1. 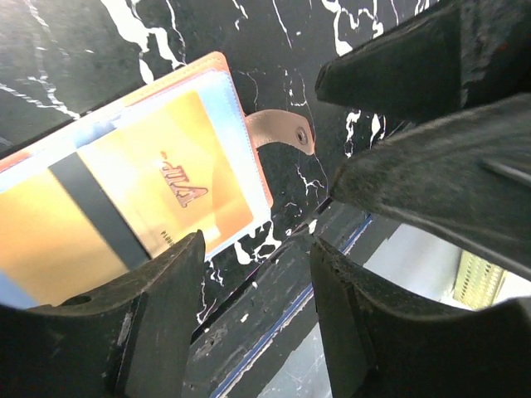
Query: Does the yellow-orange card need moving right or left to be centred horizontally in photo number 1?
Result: right
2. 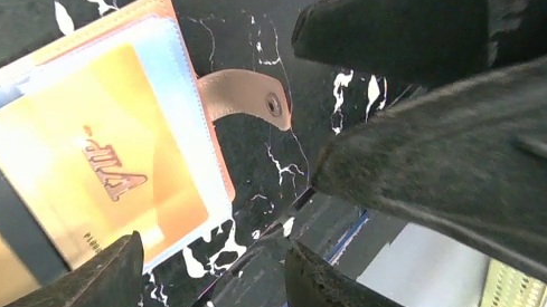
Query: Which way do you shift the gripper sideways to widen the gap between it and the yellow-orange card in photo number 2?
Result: right
